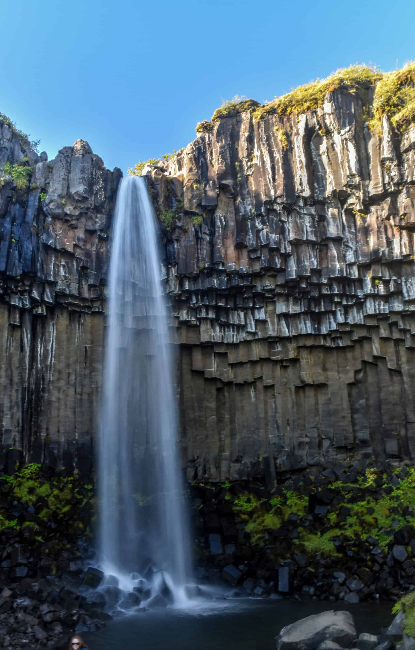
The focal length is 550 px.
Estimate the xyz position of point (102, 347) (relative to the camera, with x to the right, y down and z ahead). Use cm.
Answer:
(-389, 83, 2036)

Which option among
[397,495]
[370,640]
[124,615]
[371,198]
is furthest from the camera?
[371,198]

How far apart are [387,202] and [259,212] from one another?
15.2ft

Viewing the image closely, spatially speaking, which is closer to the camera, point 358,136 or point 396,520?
point 396,520

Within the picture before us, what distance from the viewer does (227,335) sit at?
20.6 m

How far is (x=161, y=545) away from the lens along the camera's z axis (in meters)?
17.7

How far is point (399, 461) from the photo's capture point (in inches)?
738

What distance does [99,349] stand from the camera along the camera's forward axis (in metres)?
20.3

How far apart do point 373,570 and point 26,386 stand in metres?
12.2

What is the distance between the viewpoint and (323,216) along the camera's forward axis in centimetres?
2062

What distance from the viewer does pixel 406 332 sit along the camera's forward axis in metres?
19.5

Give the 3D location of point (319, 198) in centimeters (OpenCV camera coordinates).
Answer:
(417, -472, 2059)

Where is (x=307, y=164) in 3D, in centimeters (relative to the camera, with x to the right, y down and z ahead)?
(381, -615, 2105)

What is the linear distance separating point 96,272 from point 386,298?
10.5 meters

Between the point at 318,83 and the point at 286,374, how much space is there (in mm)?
11714

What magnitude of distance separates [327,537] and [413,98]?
53.1ft

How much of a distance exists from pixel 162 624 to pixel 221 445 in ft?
27.2

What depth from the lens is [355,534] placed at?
15867 mm

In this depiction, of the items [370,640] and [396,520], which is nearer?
[370,640]

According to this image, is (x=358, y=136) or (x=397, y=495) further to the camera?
(x=358, y=136)

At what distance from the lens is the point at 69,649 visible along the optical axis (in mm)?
10812

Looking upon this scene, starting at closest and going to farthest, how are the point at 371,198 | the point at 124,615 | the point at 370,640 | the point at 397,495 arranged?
the point at 370,640 → the point at 124,615 → the point at 397,495 → the point at 371,198

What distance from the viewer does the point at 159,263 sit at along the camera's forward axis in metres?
21.0
